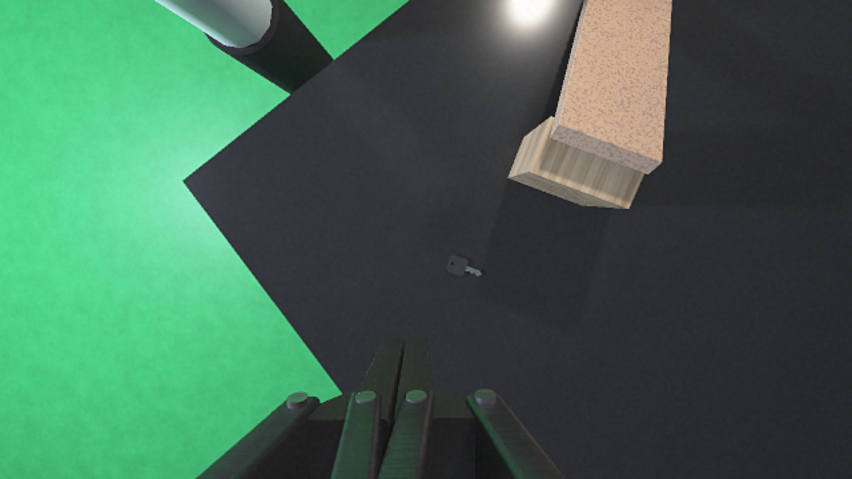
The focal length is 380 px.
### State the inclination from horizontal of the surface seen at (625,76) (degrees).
About 34 degrees

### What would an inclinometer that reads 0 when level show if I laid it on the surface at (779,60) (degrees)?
About 0 degrees

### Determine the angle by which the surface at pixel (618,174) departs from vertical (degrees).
About 90 degrees

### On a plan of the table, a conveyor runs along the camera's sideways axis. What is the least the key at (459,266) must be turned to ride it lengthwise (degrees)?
About 20 degrees

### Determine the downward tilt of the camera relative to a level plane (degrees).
About 83 degrees

